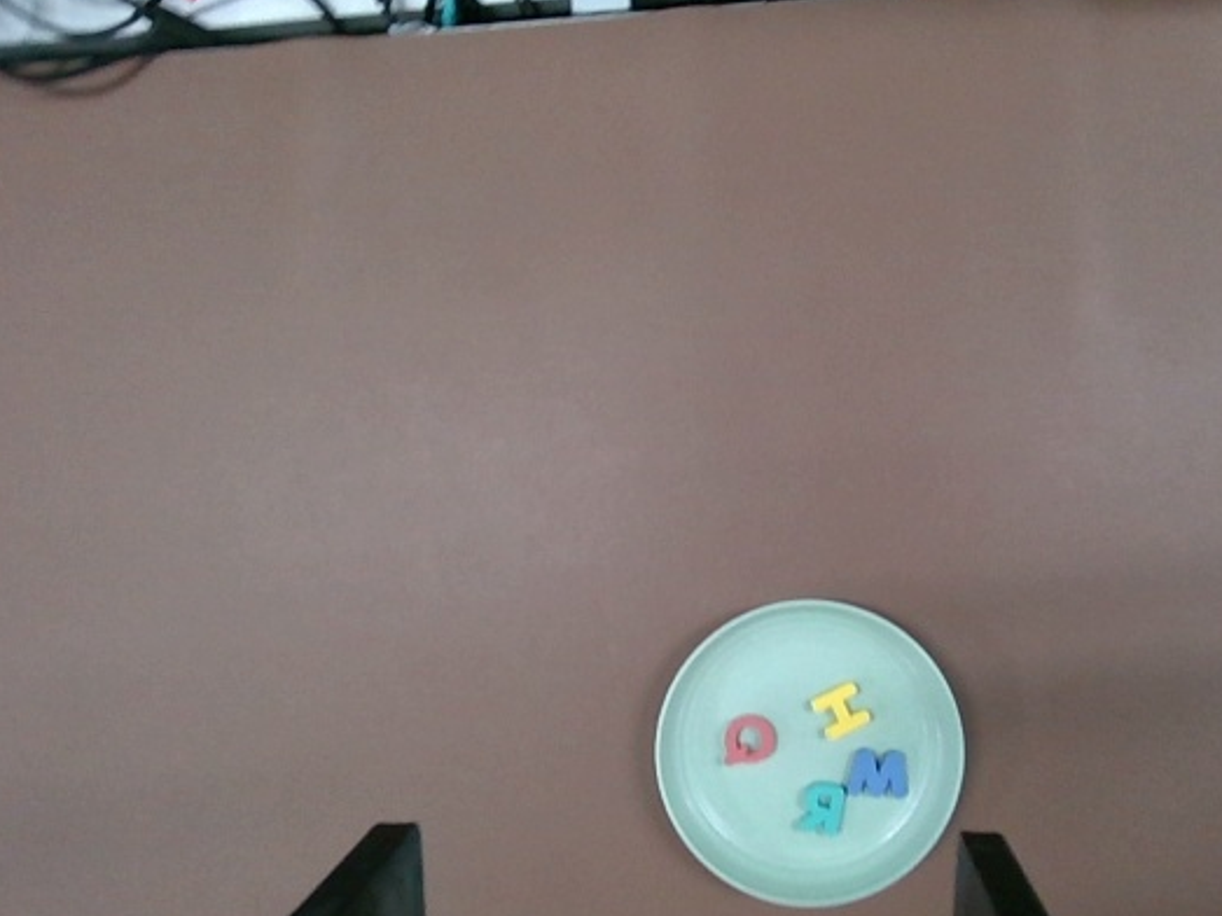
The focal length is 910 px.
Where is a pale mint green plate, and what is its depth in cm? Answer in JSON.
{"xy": [783, 653], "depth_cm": 60.7}
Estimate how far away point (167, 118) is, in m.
0.61
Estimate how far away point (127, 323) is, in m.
0.61
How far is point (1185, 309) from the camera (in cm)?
61.2
